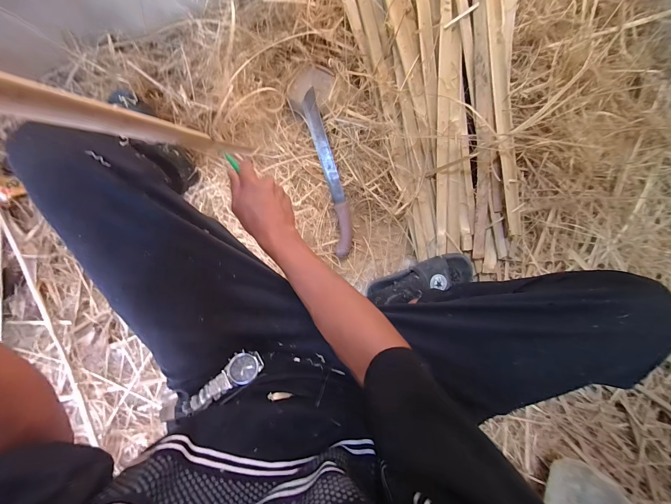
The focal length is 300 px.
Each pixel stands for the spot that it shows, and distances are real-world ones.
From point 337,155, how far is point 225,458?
638mm

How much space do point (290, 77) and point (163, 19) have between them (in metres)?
0.34

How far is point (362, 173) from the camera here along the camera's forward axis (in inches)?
29.55

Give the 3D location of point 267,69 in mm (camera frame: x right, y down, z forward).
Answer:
(-166, -447, 735)

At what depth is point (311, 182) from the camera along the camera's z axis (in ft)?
2.43

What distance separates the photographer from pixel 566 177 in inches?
27.52

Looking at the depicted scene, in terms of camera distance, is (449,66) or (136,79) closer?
(449,66)

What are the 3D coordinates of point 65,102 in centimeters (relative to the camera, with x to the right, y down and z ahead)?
(-17.4, -9.6, 19.3)

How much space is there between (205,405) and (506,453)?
727mm

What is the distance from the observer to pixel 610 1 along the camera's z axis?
2.259ft

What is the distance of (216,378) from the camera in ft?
1.25

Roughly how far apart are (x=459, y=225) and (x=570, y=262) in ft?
1.02

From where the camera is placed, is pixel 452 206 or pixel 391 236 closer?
pixel 452 206

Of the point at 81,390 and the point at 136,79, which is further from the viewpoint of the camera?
the point at 136,79

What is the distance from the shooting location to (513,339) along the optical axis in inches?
14.66

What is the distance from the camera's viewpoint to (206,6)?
2.366ft

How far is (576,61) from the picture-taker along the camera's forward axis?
65.5 centimetres

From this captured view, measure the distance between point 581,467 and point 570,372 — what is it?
0.47 m

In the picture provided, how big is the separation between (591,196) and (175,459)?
94.1cm

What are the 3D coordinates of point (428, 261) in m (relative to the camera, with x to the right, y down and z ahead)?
(0.222, 0.022, 0.713)

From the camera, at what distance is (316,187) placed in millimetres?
742
